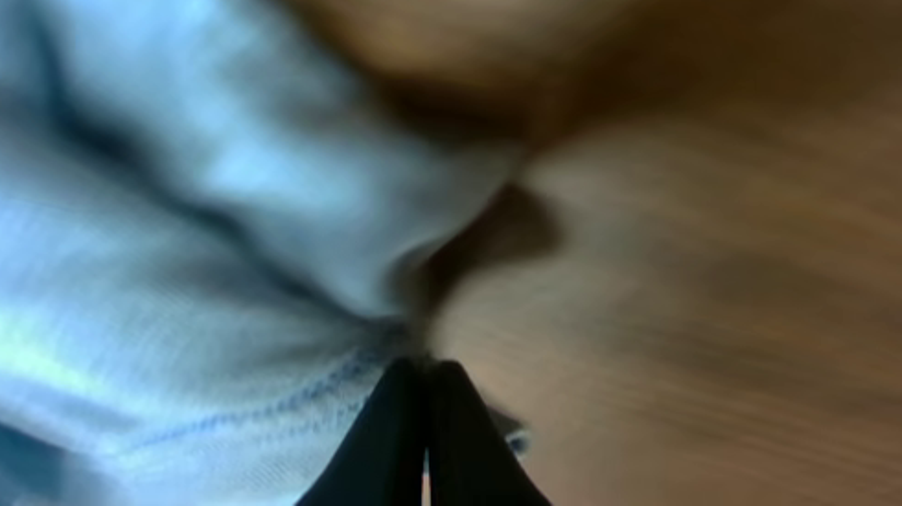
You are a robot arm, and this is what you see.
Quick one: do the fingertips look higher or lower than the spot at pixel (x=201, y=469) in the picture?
Higher.

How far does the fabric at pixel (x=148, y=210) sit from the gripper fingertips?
Roughly 68 mm.

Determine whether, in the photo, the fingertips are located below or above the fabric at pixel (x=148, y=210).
Below.

